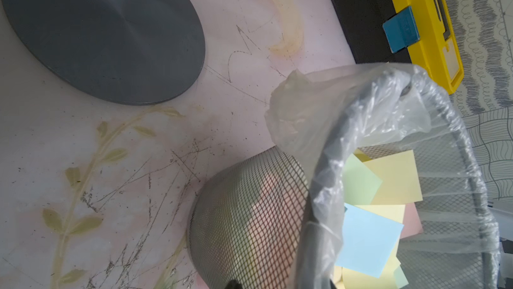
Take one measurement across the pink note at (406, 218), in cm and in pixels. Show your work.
True size ≈ 2.8 cm
Edges: (404, 209), (412, 235)
Size in the image = √((412 − 404)² + (235 − 209)²) = 27 px
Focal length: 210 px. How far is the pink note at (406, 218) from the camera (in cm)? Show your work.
Depth = focal length × true size ÷ size in the image = 210 × 2.8 ÷ 27 = 21.8 cm
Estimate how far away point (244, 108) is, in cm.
35.9
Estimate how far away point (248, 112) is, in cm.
36.2
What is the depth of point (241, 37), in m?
0.367
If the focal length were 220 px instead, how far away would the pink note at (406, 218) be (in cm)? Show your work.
Depth = focal length × true size ÷ size in the image = 220 × 2.8 ÷ 27 = 22.8 cm
